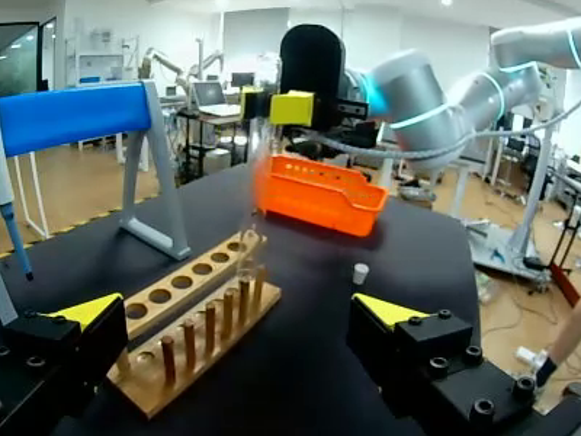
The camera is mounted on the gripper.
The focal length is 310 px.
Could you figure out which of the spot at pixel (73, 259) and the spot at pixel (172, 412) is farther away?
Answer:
The spot at pixel (73, 259), it's more distant.
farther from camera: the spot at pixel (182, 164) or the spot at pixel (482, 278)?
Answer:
The spot at pixel (182, 164).
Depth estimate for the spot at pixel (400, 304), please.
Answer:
The camera is 0.43 m from the spot at pixel (400, 304).
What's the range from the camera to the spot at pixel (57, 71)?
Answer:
About 3.33 m.
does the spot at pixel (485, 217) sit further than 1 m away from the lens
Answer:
Yes
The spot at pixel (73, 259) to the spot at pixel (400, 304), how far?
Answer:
My estimate is 0.51 m.
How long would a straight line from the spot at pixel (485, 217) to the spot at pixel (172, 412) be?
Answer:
Approximately 3.42 m.
